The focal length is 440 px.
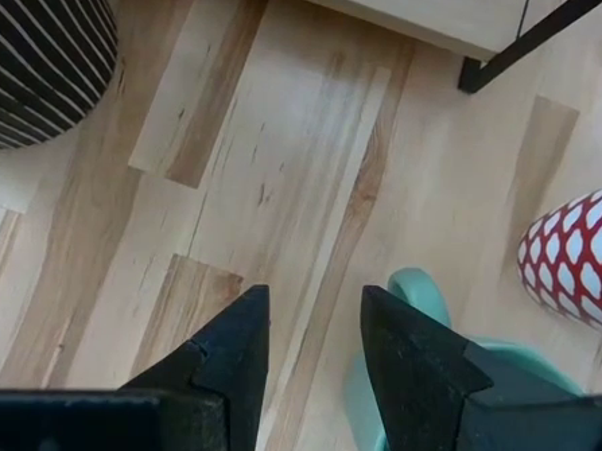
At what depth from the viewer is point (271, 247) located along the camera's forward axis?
0.853 feet

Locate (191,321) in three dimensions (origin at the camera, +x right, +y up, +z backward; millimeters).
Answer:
(-64, -56, -251)

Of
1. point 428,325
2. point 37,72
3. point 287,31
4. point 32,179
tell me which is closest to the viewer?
point 428,325

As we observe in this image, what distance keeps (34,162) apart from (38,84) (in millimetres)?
66

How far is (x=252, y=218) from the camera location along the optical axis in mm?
260

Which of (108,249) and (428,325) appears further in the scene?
(108,249)

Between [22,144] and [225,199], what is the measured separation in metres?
0.121

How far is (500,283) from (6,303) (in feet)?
0.963

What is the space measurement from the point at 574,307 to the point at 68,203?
28.4 cm

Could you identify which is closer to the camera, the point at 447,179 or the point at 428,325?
the point at 428,325

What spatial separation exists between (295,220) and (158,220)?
81 mm

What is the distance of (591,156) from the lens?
0.289 metres

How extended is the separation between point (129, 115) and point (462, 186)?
0.685 feet

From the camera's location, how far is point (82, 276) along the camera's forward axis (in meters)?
0.246

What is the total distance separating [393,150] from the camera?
27.4 centimetres

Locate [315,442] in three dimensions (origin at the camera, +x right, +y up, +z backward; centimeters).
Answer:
(0.8, -12.6, -25.2)

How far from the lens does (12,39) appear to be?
16.8 centimetres

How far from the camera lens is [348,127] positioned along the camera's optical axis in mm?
272

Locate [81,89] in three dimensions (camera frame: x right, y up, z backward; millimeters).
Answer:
(-119, 74, -231)

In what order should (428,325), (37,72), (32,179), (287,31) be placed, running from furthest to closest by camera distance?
(287,31)
(32,179)
(37,72)
(428,325)

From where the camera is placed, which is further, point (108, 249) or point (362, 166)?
point (362, 166)

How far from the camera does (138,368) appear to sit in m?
0.245

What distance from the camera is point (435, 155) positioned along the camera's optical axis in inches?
10.91
